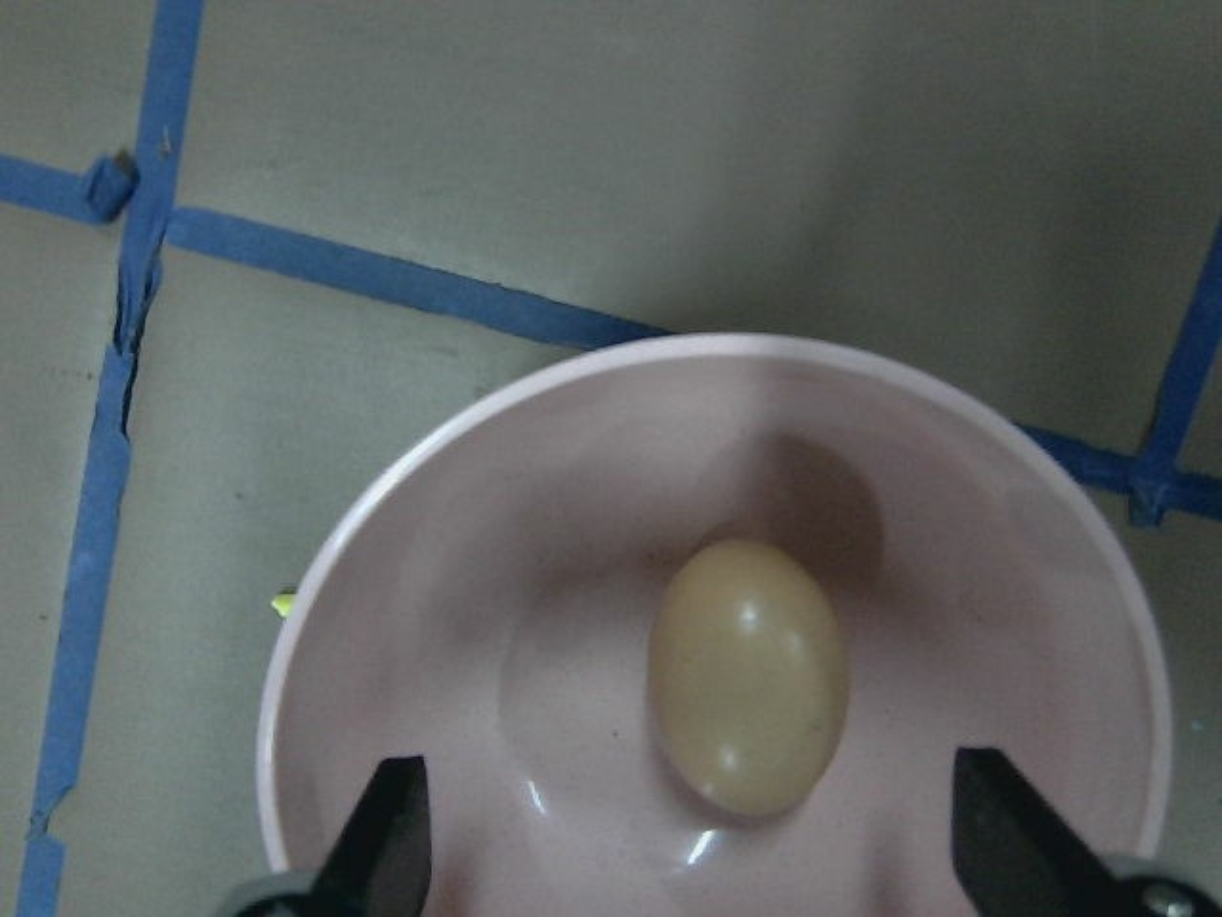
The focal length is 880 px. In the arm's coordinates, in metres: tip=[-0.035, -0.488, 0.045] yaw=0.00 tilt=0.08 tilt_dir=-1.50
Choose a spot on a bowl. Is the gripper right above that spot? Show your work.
Bowl: pixel (468, 625)
Spot straight below the gripper: (675, 715)
Offset right in the image ≈ -0.045 m
Offset up in the image ≈ 0.014 m
Image right, in the arm's axes = (cos(yaw), sin(yaw)) = (cos(0.00), sin(0.00)) = (1.000, 0.000)
Image up, in the arm's axes = (-sin(yaw), cos(yaw)) = (0.000, 1.000)
Move = offset right * image right + offset up * image up = -0.045 * (1.000, 0.000) + 0.014 * (0.000, 1.000) = (-0.045, 0.014) m
Goal = tip + move = (-0.035, -0.488) + (-0.045, 0.014) = (-0.080, -0.474) m
Length of the move = sqrt((-0.045)^2 + 0.014^2) = 0.047 m
Lined up (within 0.02 m)? 0.047 >= 0.02, so no
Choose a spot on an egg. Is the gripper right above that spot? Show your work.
Egg: pixel (749, 667)
Spot straight below the gripper: (675, 715)
Offset right in the image ≈ 0.015 m
Offset up in the image ≈ 0.011 m
Image right, in the arm's axes = (cos(yaw), sin(yaw)) = (cos(0.00), sin(0.00)) = (1.000, 0.000)
Image up, in the arm's axes = (-sin(yaw), cos(yaw)) = (0.000, 1.000)
Move = offset right * image right + offset up * image up = 0.015 * (1.000, 0.000) + 0.011 * (0.000, 1.000) = (0.015, 0.011) m
Goal = tip + move = (-0.035, -0.488) + (0.015, 0.011) = (-0.020, -0.477) m
Length of the move = sqrt(0.015^2 + 0.011^2) = 0.019 m
Lined up (within 0.02 m)? 0.019 < 0.02, so yes
